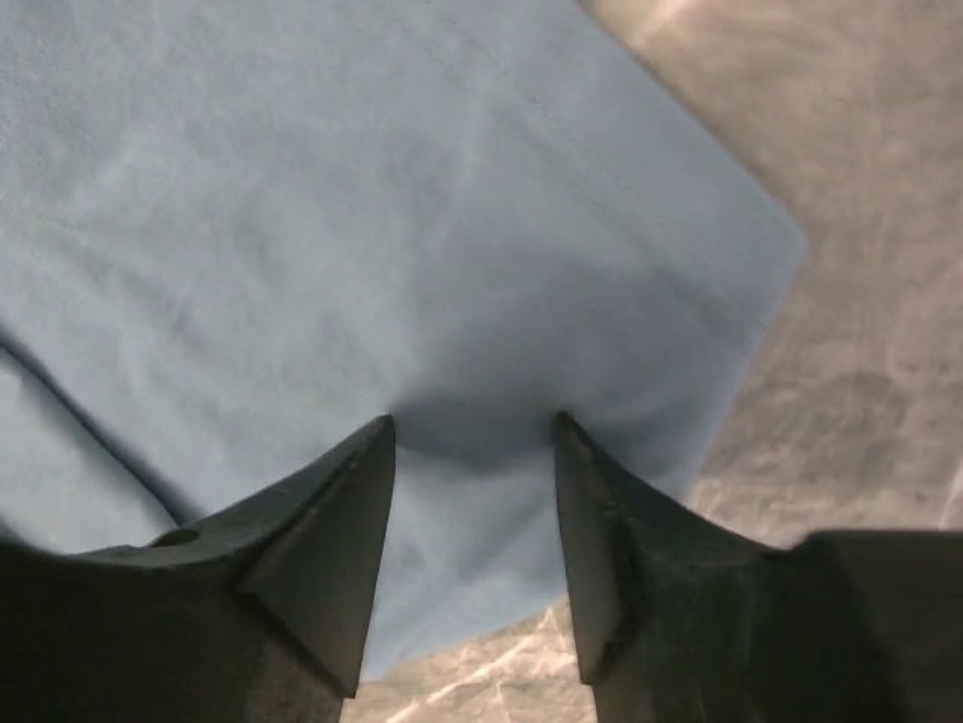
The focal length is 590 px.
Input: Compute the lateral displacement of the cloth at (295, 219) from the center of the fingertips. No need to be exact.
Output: Probably 4 centimetres to the left.
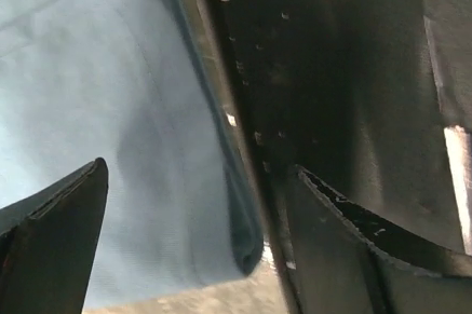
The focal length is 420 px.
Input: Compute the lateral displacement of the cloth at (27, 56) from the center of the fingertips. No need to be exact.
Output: Probably 7 centimetres to the left.
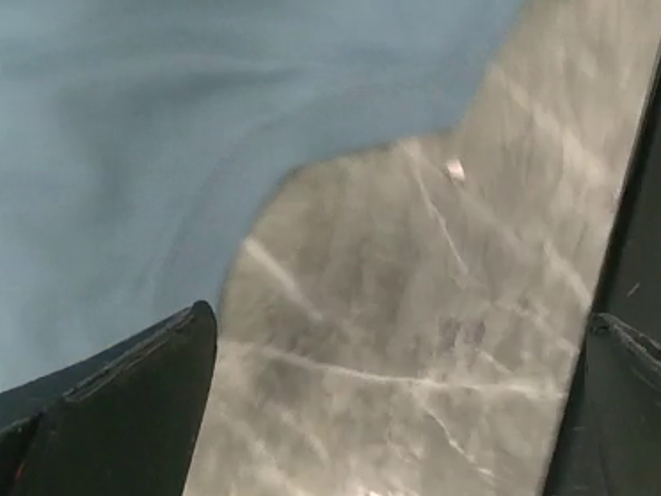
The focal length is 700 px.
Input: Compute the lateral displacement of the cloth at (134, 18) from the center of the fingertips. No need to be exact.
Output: Probably 11 centimetres to the left.
